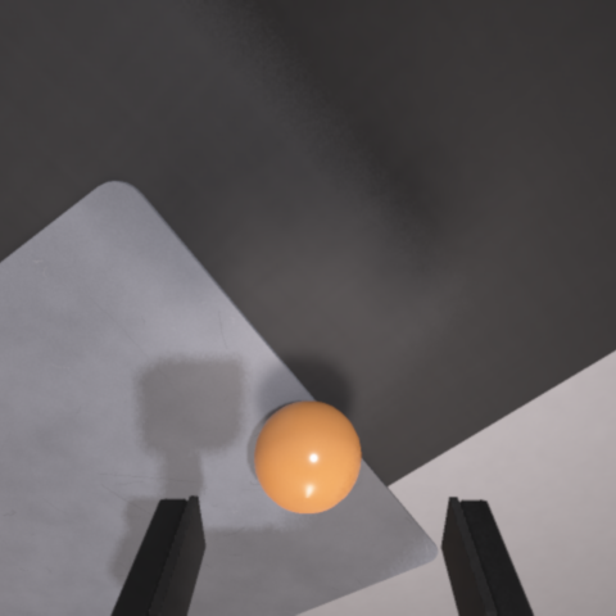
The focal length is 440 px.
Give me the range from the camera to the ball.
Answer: Roughly 15.8 centimeters
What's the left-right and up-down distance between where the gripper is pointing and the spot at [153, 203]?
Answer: Left by 6.0 centimeters, up by 6.8 centimeters
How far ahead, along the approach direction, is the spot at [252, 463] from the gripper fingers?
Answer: Roughly 7.8 centimeters
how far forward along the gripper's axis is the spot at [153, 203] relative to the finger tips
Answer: Roughly 7.4 centimeters
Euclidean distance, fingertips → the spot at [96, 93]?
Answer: Roughly 14.4 centimeters
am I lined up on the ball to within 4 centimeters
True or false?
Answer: True
